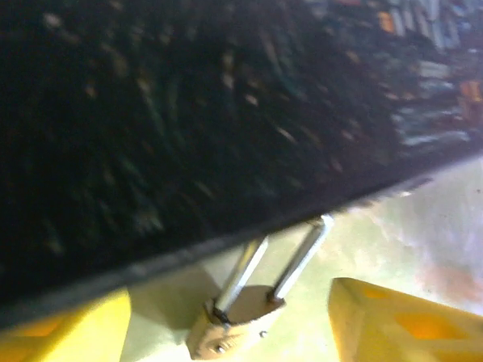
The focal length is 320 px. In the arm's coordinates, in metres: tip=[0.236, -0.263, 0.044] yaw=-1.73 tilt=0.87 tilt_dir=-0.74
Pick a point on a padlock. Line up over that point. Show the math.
Padlock: pixel (236, 319)
Spot straight below the gripper: (228, 273)
Gap right in the picture ~ 0.007 m
Gap up in the picture ~ -0.015 m
Picture right, in the arm's axes = (cos(yaw), sin(yaw)) = (cos(-1.73), sin(-1.73)) = (-0.159, -0.987)
Picture up, in the arm's axes = (-sin(yaw), cos(yaw)) = (0.987, -0.159)
Move = gap right * picture right + gap up * picture up = 0.007 * (-0.159, -0.987) + (-0.015) * (0.987, -0.159) = (-0.016, -0.005) m
Target = tip + move = (0.236, -0.263) + (-0.016, -0.005) = (0.220, -0.268) m
Length of the move = sqrt((-0.016)**2 + (-0.005)**2) = 0.017 m
Lined up already (within 0.02 m)? 0.017 < 0.02, so yes
